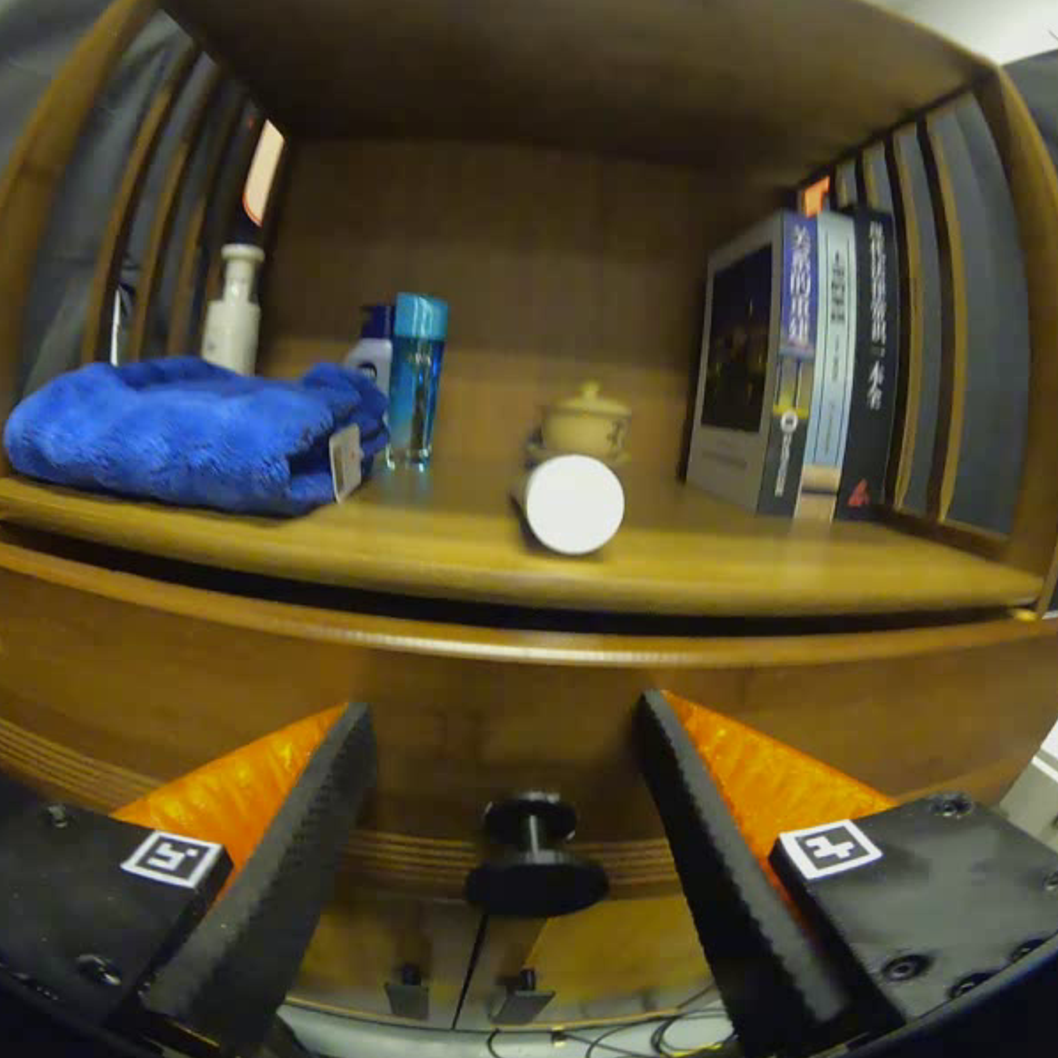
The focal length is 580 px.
<question>The blue towel @ column 186, row 432 and the white cylinder @ column 565, row 490: distance?</question>
<answer>155mm.</answer>
<question>Does the white cylinder @ column 565, row 490 measure wider than 90mm across? Yes or no?</question>
<answer>No.</answer>
<question>How far is the white cylinder @ column 565, row 490 from me, looking through this camera?</question>
<answer>222mm.</answer>
